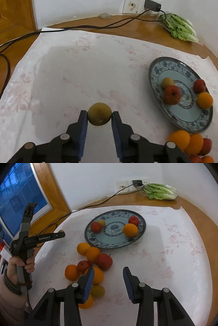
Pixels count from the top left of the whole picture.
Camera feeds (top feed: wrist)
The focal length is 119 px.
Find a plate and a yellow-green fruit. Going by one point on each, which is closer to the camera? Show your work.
Plate: pixel (158, 71), depth ≈ 21.4 cm
Yellow-green fruit: pixel (99, 114), depth ≈ 11.0 cm
Compare the depths: 11.0 < 21.4
Closer: yellow-green fruit
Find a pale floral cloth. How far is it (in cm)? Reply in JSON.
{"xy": [68, 71], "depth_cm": 19.6}
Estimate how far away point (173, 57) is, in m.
0.28
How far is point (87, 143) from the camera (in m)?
0.13
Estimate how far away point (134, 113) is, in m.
0.16
